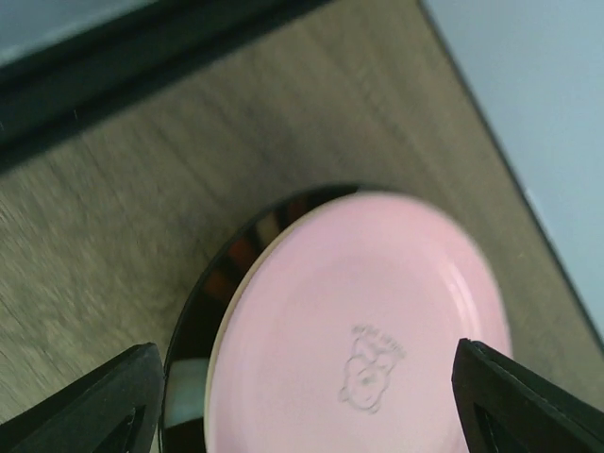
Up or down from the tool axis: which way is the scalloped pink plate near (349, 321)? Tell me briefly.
Move the gripper down.
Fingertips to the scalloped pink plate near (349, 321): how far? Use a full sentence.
The separation between the fingertips and the scalloped pink plate measures 12.3 centimetres.
